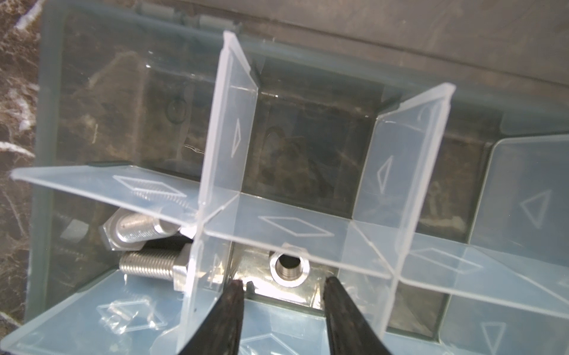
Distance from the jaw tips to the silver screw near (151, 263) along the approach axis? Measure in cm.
roughly 2.1 cm
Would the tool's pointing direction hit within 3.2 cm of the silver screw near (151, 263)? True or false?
false
